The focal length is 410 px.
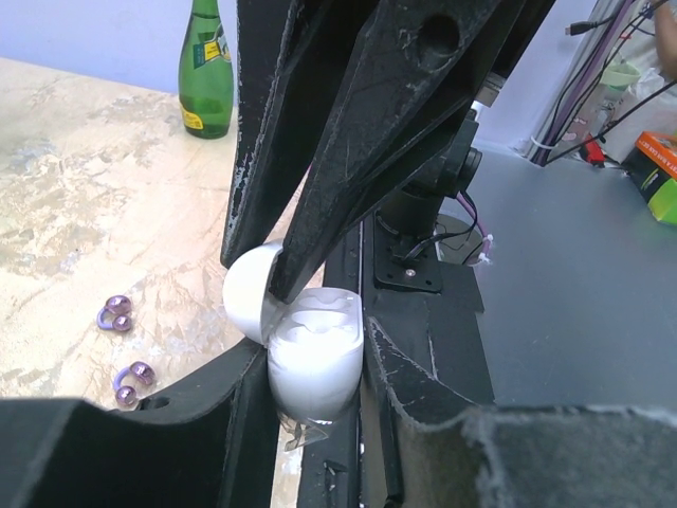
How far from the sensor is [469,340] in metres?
0.377

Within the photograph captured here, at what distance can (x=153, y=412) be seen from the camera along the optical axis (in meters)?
0.067

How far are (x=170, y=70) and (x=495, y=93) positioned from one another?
65.6cm

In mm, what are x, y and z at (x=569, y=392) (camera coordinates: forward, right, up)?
(357, 196, -118)

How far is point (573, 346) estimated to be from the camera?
1.306 ft

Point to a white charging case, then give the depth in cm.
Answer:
(314,355), 9.6 cm

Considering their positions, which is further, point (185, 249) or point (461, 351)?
point (185, 249)

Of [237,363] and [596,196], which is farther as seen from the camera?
[596,196]

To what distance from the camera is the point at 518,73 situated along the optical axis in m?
0.629

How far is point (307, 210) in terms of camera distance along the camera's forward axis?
0.101 metres

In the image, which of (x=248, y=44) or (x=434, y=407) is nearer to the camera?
(x=434, y=407)

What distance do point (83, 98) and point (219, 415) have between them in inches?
25.64

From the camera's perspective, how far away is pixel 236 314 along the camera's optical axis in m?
0.100

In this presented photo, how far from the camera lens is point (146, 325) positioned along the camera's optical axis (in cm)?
33.0

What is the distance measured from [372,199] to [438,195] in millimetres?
304

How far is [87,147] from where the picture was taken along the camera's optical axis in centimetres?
48.5

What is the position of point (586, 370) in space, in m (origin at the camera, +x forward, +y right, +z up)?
(0.380, 0.224, -0.106)

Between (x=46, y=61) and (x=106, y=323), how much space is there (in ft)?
1.832
